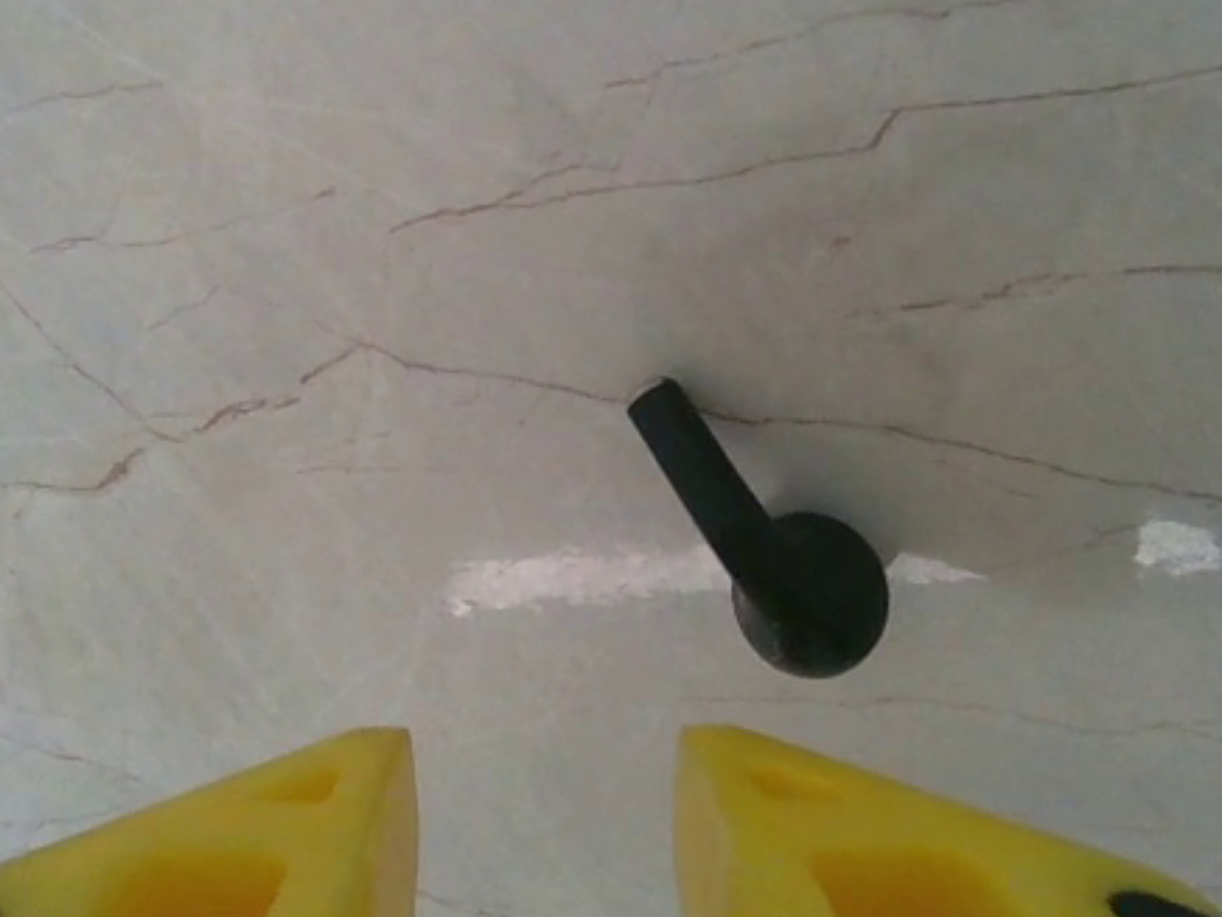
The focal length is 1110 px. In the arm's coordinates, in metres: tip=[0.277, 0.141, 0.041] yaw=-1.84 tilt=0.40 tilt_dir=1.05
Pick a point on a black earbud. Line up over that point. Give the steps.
Black earbud: pixel (808, 581)
Spot straight below the gripper: (653, 589)
Offset right in the image ≈ 0.017 m
Offset up in the image ≈ 0.010 m
Image right, in the arm's axes = (cos(yaw), sin(yaw)) = (cos(-1.84), sin(-1.84)) = (-0.266, -0.964)
Image up, in the arm's axes = (-sin(yaw), cos(yaw)) = (0.964, -0.266)
Move = offset right × image right + offset up × image up = 0.017 × (-0.266, -0.964) + 0.010 × (0.964, -0.266) = (0.005, -0.019) m
Goal = tip + move = (0.277, 0.141) + (0.005, -0.019) = (0.282, 0.122) m
Distance to move = √(0.005² + (-0.019)²) = 0.01965 m
Lined up before moving (within 0.02 m)? 0.01965 < 0.02, so yes
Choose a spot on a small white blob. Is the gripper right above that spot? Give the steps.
Small white blob: pixel (1175, 548)
Spot straight below the gripper: (653, 589)
Offset right in the image ≈ 0.048 m
Offset up in the image ≈ 0.015 m
Image right, in the arm's axes = (cos(yaw), sin(yaw)) = (cos(-1.84), sin(-1.84)) = (-0.266, -0.964)
Image up, in the arm's axes = (-sin(yaw), cos(yaw)) = (0.964, -0.266)
Move = offset right × image right + offset up × image up = 0.048 × (-0.266, -0.964) + 0.015 × (0.964, -0.266) = (0.002, -0.050) m
Goal = tip + move = (0.277, 0.141) + (0.002, -0.050) = (0.279, 0.091) m
Distance to move = √(0.002² + (-0.050)²) = 0.050 m
Lined up (within 0.02 m)? 0.050 ≥ 0.02, so no
